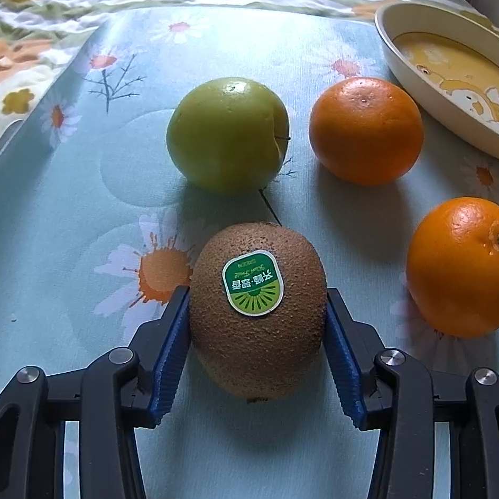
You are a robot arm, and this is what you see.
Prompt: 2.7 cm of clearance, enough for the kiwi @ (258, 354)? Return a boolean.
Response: False

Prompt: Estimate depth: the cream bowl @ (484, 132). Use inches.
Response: 6.0 in

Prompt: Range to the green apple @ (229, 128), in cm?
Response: 12.2 cm

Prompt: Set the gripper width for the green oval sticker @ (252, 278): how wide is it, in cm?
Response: 1.7 cm

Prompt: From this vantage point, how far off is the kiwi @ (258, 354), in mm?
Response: 87 mm

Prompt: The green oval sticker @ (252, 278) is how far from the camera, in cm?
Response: 9.4 cm

